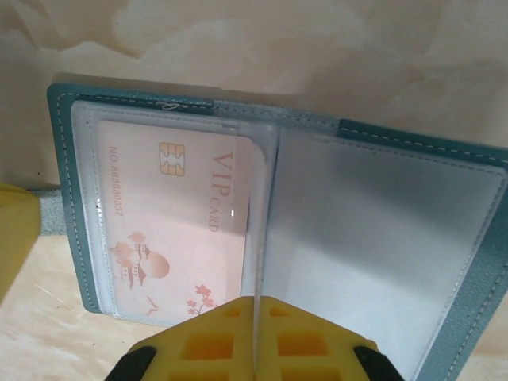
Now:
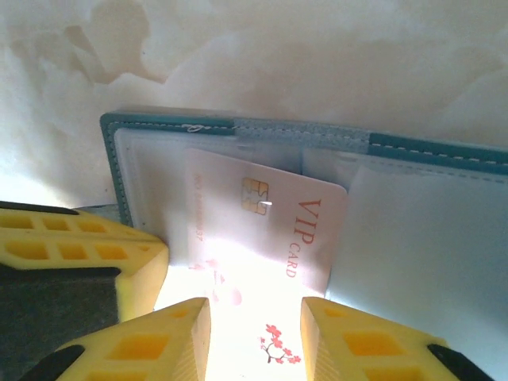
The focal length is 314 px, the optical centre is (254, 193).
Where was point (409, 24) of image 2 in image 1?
[369, 38]
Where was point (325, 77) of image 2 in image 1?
[302, 70]
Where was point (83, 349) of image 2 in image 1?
on the gripper
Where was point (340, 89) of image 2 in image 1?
[314, 82]
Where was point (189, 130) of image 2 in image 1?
[163, 108]
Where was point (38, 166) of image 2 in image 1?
out of view
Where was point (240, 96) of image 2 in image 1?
[223, 79]
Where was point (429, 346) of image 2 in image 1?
on the gripper
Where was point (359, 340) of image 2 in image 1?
on the gripper
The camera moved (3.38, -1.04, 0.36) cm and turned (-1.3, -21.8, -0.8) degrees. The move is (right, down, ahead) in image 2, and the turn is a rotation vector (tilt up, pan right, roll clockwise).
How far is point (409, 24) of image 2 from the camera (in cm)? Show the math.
Same point in image 1: (369, 38)
Lens distortion: small
Corrected for the turn = (369, 38) rotated by (1.3, 21.8, 0.8) degrees = (542, -11)
Disparity in x = 542 − 409 = 133 px
Pixels from centre = 542 − 254 = 288 px
Depth = (focal length × move right − pixels from centre × move ahead) ÷ disparity = (314 × 3.38 − 288 × 0.36) ÷ 133 = (1061.32 − 103.68) ÷ 133 = 957.64 ÷ 133 = 7.2 cm
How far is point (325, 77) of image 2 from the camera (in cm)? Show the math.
Same point in image 1: (302, 70)
Lens distortion: small
Corrected for the turn = (302, 70) rotated by (1.3, 21.8, 0.8) degrees = (442, 44)
Disparity in x = 442 − 325 = 117 px
Pixels from centre = 442 − 254 = 188 px
Depth = (focal length × move right − pixels from centre × move ahead) ÷ disparity = (314 × 3.38 − 188 × 0.36) ÷ 117 = (1061.32 − 67.68) ÷ 117 = 993.64 ÷ 117 = 8.5 cm
